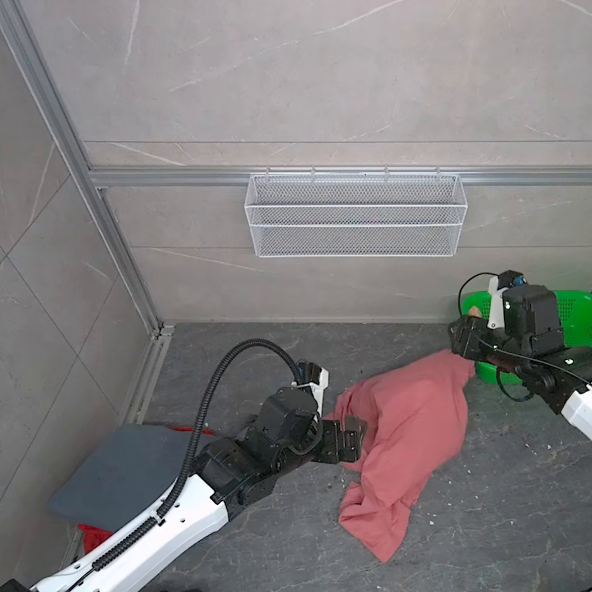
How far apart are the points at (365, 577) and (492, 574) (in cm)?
23.3
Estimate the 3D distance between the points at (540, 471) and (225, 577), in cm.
66.6
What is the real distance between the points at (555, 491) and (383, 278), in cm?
61.3
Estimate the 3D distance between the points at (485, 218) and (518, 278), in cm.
40.1
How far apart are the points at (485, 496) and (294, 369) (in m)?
0.53
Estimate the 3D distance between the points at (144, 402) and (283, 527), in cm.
47.9
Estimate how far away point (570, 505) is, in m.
0.91
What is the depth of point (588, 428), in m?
0.53
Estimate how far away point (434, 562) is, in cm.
83.8
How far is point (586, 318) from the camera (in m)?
1.14
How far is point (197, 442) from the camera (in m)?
0.51
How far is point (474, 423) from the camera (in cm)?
103.6
